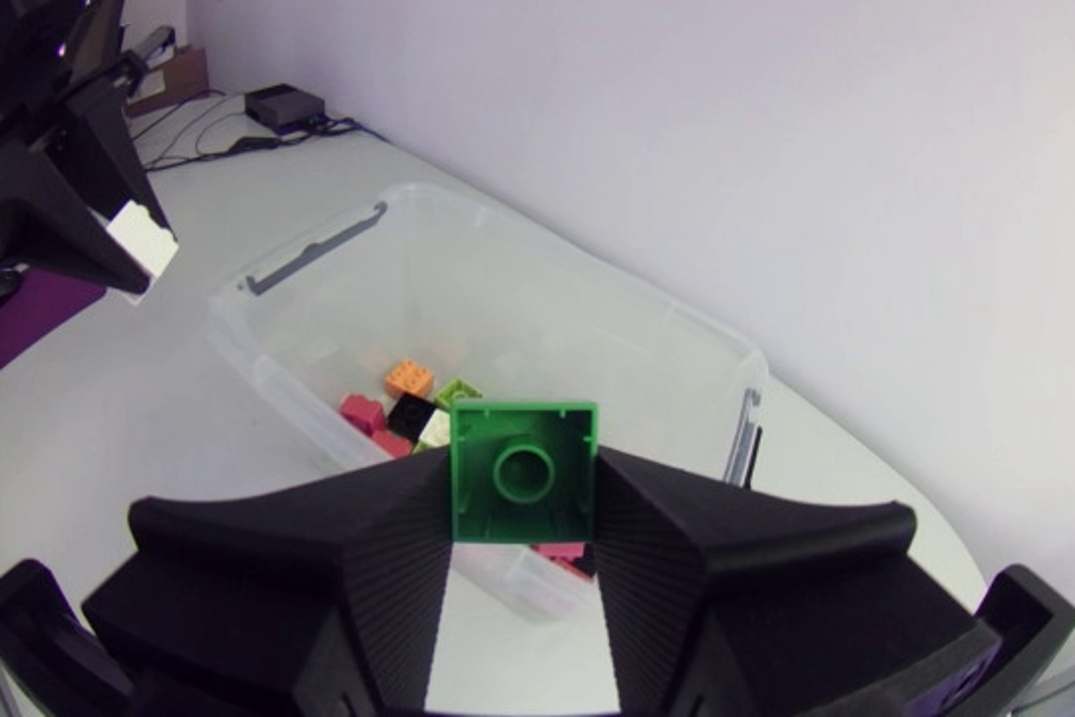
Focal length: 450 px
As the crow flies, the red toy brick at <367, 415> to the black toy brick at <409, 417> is 0.035 metres.
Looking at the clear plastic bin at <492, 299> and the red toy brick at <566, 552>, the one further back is the clear plastic bin.
